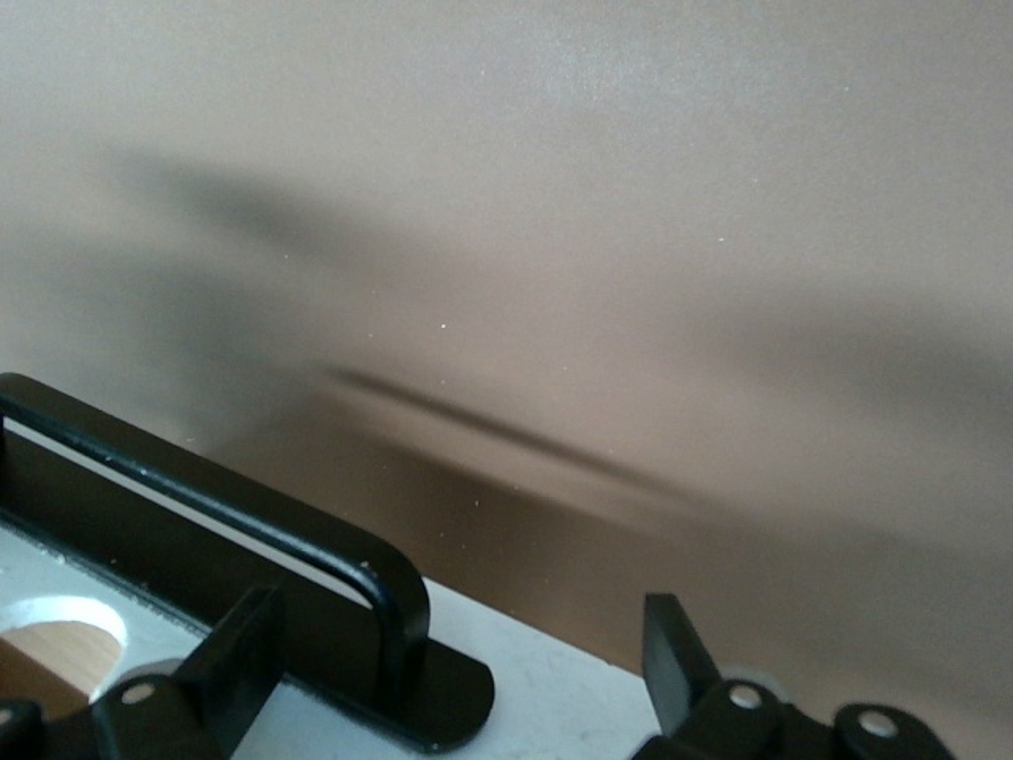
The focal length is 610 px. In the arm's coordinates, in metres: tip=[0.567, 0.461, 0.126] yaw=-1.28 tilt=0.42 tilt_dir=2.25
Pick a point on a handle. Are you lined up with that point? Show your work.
Handle: pixel (204, 490)
Spot straight below the gripper: (470, 605)
Gap right in the image ≈ -0.062 m
Gap up in the image ≈ 0.035 m
Image right, in the arm's axes = (cos(yaw), sin(yaw)) = (cos(-1.28), sin(-1.28)) = (0.287, -0.958)
Image up, in the arm's axes = (-sin(yaw), cos(yaw)) = (0.958, 0.287)
Move = gap right · image right + gap up · image up = -0.062 · (0.287, -0.958) + 0.035 · (0.958, 0.287) = (0.016, 0.069) m
New position = tip + move = (0.567, 0.461) + (0.016, 0.069) = (0.583, 0.530) m
Length of the move = √(0.016² + 0.069²) = 0.071 m
Lined up (within 0.02 m)? 0.071 ≥ 0.02, so no
